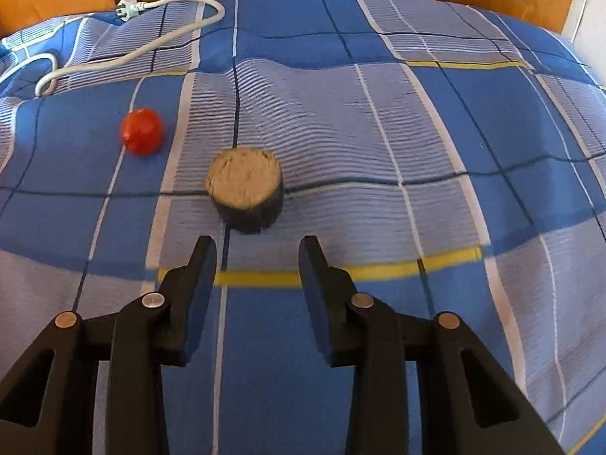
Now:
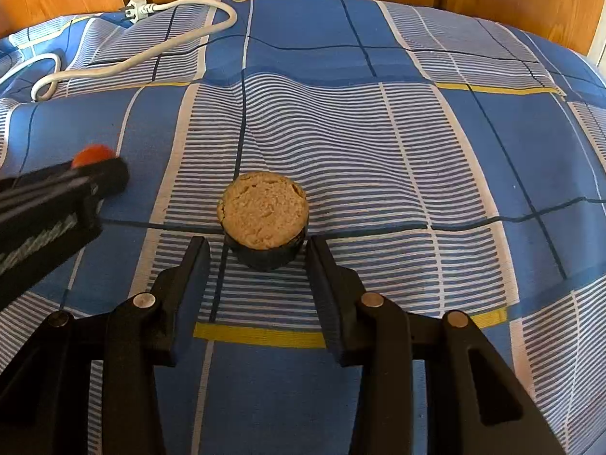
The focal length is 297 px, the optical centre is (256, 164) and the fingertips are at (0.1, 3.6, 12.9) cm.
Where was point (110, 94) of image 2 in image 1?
[112, 86]
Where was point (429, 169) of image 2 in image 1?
[401, 133]
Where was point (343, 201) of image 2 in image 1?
[324, 162]
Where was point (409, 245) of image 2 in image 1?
[384, 196]
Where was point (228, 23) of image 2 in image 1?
[217, 17]
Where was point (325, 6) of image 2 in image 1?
out of view
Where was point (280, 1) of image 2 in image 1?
out of view
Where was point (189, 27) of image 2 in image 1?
[181, 23]
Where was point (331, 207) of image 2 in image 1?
[315, 167]
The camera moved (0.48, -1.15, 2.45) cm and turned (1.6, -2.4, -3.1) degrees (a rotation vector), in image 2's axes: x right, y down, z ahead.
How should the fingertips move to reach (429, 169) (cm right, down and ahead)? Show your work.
Same point in image 1: (401, 133)
Lens distortion: too large to triangulate
Depth by eye ≈ 13.6 cm
Right of the camera ≈ 9.0 cm
Down from the camera ≈ 0.3 cm
Offset = (right, down, depth) - fingertips = (9.0, 0.3, 13.6) - (0.1, 3.6, 12.9) = (8.9, -3.3, 0.7) cm
Between the fingers? no
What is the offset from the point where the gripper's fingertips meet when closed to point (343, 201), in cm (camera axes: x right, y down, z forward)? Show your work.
Same point in image 1: (324, 162)
Lens distortion: small
Corrected for the turn = (324, 162) rotated by (-1.6, 2.4, 3.1) degrees = (337, 174)
Disparity in y = 174 - 201 = -27 px
Pixels from centre = 174 - 164 = 10 px
Depth = (focal length × move down - pixels from centre × move ahead) / disparity = (297 × (-1.15) - 10 × 2.45) / (-27) = (-341.55 - 24.5) / (-27) = -366.05 / (-27) = 13.6 cm
Right of the camera ≈ 4.1 cm
Down from the camera ≈ 1.8 cm
Offset = (right, down, depth) - fingertips = (4.1, 1.8, 13.6) - (0.1, 3.6, 12.9) = (4.0, -1.8, 0.7) cm
Between the fingers? maybe
